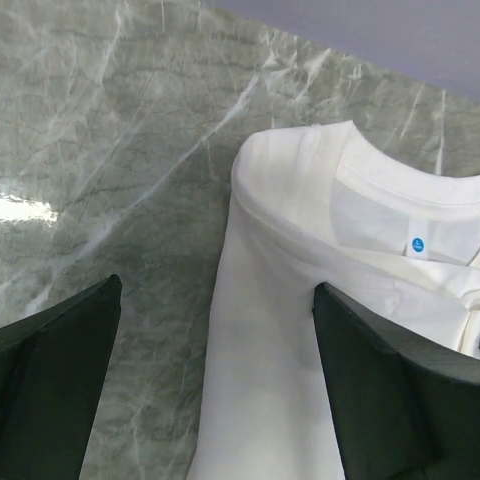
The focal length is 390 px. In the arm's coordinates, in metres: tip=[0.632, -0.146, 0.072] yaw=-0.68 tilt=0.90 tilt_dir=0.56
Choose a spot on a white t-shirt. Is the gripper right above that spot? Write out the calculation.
White t-shirt: at (445, 255)
Where the gripper would land: (183, 273)
Gap right in the picture ≈ 0.173 m
Gap up in the picture ≈ 0.007 m
Picture right, in the arm's axes = (cos(yaw), sin(yaw)) = (cos(-0.68), sin(-0.68)) = (0.778, -0.629)
Picture up, in the arm's axes = (-sin(yaw), cos(yaw)) = (0.629, 0.778)
Move = gap right × picture right + gap up × picture up = 0.173 × (0.778, -0.629) + 0.007 × (0.629, 0.778) = (0.139, -0.103) m
New position = tip + move = (0.632, -0.146) + (0.139, -0.103) = (0.771, -0.249) m
Length of the move = √(0.139² + (-0.103)²) = 0.173 m
Lined up (within 0.02 m)? 0.173 ≥ 0.02, so no
